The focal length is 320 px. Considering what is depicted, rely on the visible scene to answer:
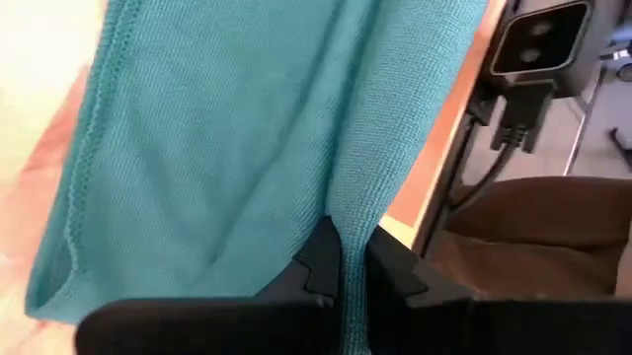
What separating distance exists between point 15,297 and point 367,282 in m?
0.117

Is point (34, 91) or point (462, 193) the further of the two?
point (462, 193)

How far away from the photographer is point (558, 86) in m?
0.177

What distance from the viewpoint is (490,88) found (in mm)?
208

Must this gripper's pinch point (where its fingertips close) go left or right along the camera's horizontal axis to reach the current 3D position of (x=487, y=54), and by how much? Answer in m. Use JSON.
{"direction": "right", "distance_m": 0.098}

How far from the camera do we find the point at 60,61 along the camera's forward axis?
0.337 feet

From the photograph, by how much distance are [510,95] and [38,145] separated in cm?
23.1

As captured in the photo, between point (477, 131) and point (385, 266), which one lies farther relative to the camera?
point (477, 131)

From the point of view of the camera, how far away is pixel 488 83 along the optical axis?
205 millimetres

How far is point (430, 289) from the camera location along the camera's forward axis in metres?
0.061

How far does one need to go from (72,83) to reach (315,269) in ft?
0.338

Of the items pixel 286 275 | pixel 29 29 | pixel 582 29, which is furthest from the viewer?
pixel 582 29

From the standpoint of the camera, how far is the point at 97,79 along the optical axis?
0.107 m

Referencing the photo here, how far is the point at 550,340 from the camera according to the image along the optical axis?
0.119ft

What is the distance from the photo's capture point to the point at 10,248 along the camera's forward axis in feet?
0.337

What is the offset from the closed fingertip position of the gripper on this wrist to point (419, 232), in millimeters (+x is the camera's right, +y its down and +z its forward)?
(51, 12, 85)

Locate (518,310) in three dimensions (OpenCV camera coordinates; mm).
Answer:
(22, 14, 35)

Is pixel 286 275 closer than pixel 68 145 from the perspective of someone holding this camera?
Yes

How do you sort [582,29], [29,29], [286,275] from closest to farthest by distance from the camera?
[286,275], [29,29], [582,29]

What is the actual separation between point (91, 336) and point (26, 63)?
0.348ft

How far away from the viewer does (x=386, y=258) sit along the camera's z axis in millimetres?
75

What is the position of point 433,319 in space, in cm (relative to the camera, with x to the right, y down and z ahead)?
(1.7, 2.0, 4.6)

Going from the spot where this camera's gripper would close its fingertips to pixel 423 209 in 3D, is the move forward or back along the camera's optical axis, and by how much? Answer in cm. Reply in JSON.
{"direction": "forward", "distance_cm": 8.4}

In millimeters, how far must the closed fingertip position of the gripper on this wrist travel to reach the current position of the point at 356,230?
17

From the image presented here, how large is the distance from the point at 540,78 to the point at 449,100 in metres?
0.050

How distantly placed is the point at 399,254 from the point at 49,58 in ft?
0.402

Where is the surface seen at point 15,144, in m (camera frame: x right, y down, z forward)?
(-0.096, -0.012, 0.100)
